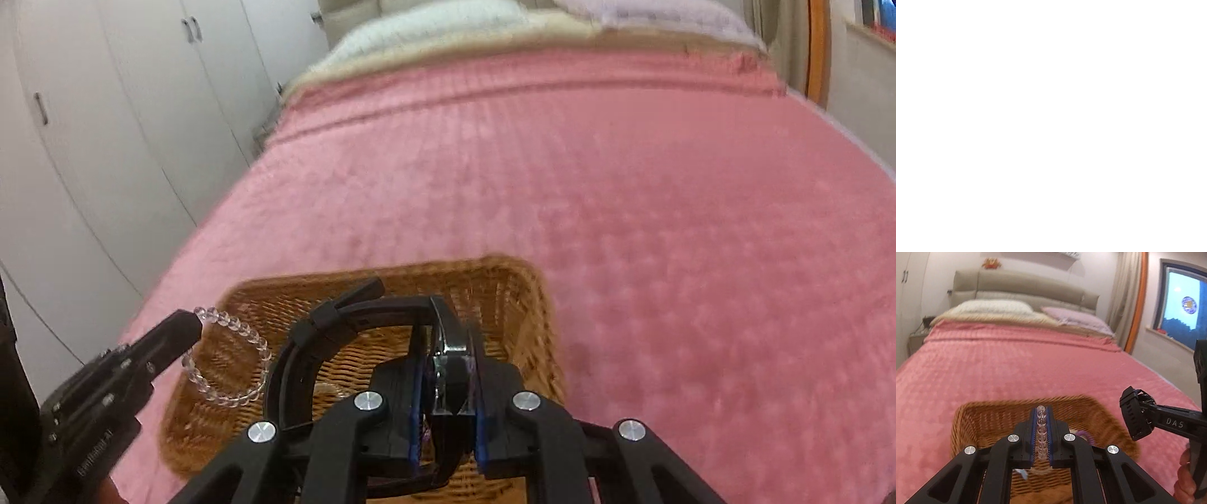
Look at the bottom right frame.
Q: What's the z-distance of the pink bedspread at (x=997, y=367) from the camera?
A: 46.3 centimetres
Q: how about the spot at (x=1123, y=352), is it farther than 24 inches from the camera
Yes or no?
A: yes
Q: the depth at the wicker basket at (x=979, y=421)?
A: 21.3 centimetres
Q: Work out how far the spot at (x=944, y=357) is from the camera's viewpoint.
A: 44.3 centimetres
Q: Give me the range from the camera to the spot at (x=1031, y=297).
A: 138.7 centimetres
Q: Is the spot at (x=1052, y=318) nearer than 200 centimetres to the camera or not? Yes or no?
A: yes
